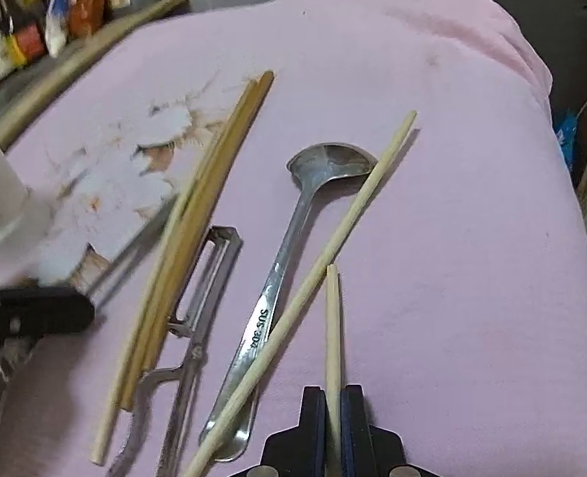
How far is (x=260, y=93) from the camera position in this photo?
10.48 inches

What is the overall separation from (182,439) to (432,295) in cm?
10.1

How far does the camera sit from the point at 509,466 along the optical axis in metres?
0.091

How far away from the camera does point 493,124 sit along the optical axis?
0.192 meters

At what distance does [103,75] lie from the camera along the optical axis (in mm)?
408

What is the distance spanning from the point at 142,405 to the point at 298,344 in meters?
0.063

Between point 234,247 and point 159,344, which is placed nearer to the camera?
point 159,344

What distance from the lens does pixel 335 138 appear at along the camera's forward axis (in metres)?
0.211

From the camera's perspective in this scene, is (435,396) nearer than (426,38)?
Yes

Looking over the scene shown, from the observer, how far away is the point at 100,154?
0.267m

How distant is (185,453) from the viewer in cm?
11.5

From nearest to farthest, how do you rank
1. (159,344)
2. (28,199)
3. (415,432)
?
(415,432) < (159,344) < (28,199)

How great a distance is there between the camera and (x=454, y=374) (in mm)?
114

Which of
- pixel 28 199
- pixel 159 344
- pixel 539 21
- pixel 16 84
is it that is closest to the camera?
pixel 159 344

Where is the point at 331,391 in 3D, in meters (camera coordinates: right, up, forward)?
(0.011, -0.046, 0.114)

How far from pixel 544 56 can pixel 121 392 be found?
1.276 meters

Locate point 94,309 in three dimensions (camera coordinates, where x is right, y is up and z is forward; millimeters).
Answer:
(-89, -29, 161)

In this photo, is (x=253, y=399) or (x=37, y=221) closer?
(x=253, y=399)

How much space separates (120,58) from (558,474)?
1.788ft

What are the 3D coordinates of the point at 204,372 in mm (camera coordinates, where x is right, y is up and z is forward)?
(-32, -47, 135)

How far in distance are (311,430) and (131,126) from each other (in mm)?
269

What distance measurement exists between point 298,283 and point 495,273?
0.074 meters

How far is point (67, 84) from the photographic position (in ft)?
1.608
